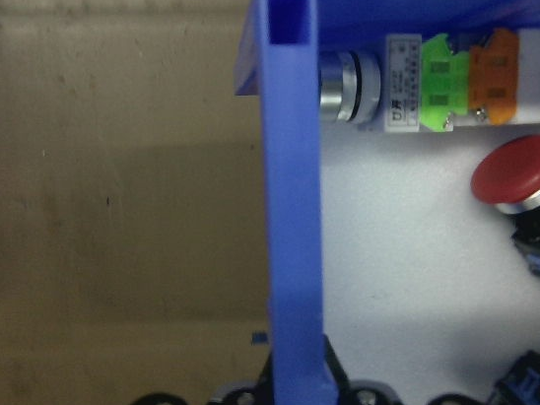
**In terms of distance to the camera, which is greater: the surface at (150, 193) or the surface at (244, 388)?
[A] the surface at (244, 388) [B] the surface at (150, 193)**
B

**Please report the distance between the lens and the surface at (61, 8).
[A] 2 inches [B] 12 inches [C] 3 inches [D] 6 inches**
B

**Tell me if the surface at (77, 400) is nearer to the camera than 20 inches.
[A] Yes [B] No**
A

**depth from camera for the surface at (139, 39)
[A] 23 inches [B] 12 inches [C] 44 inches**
B

